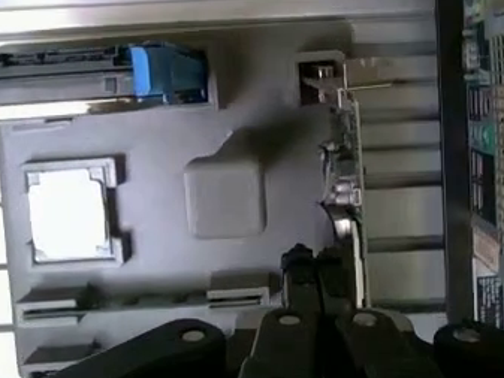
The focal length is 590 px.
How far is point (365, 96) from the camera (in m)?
0.357
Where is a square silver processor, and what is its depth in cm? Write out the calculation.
Position in the image: (69, 217)
Endpoints: (70, 160), (78, 260)
Span in the image = sqrt((78 - 70)^2 + (260 - 160)^2) = 100 px
True span: about 5.8 cm
Distance from the camera = focal length * true span / span in the image = 590 * 5.8 / 100 = 34.2 cm
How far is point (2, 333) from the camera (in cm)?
36.3
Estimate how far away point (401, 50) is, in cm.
35.5
